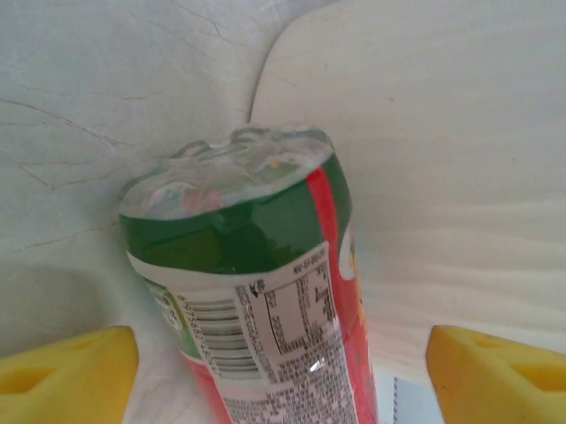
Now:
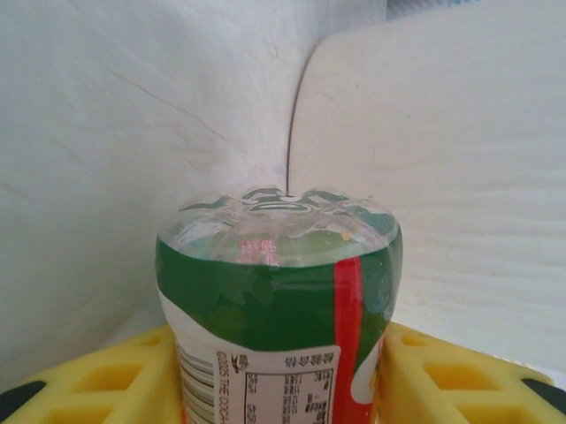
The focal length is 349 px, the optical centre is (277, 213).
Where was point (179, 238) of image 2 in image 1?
moved
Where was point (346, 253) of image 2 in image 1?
moved
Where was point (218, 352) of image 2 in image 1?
moved
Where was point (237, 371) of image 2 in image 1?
moved
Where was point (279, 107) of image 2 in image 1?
[226, 98]
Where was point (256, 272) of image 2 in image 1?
moved
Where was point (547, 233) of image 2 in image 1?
out of view
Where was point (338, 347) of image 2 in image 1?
moved
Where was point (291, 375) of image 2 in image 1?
moved
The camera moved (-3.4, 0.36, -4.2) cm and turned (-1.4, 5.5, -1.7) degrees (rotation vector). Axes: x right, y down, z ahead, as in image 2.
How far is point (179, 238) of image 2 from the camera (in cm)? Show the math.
Match in image 1: it moved, so can't triangulate
Depth ≈ 7.0 cm
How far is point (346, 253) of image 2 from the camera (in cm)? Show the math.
Match in image 1: it moved, so can't triangulate
Depth ≈ 6.3 cm
